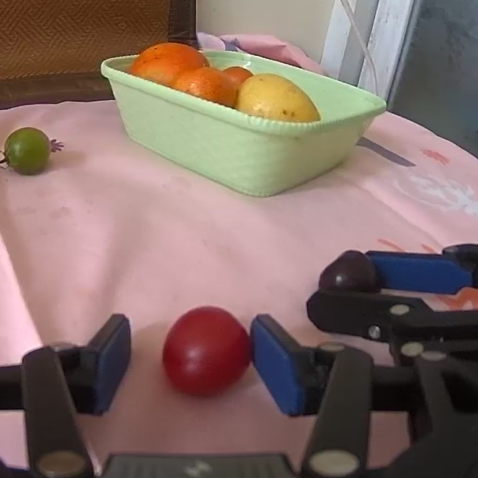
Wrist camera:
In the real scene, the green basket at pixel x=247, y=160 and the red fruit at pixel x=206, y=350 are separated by 5.8 inches, point to point.
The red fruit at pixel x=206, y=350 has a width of 1.1 inches.
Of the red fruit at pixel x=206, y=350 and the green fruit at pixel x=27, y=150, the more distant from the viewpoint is the green fruit.
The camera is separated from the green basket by 10.3 inches.
